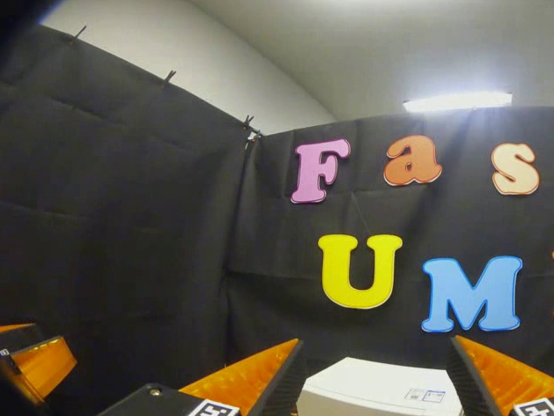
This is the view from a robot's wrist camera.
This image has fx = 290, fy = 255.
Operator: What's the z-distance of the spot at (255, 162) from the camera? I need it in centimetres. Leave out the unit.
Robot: 139
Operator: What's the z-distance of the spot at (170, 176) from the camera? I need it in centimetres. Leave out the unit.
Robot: 118
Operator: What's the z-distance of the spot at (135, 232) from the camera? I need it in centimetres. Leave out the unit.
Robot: 105
